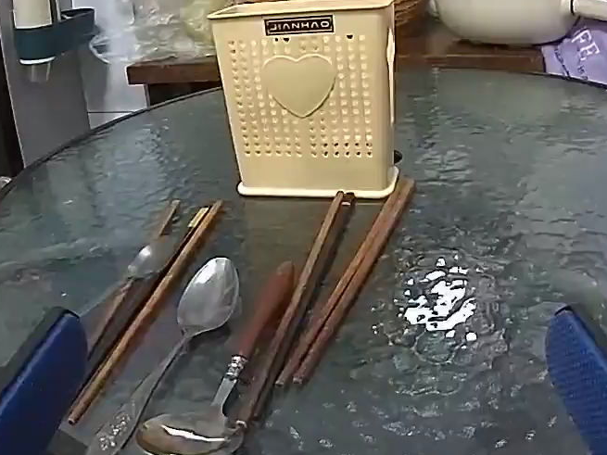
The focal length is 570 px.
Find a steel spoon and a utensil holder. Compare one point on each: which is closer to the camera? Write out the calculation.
Steel spoon: pixel (208, 300), depth ~ 31.4 cm
Utensil holder: pixel (305, 70), depth ~ 43.1 cm
Compare the depths: 31.4 < 43.1
Closer: steel spoon
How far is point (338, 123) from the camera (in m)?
0.44
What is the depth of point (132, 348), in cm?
29.9
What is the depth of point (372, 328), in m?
0.30
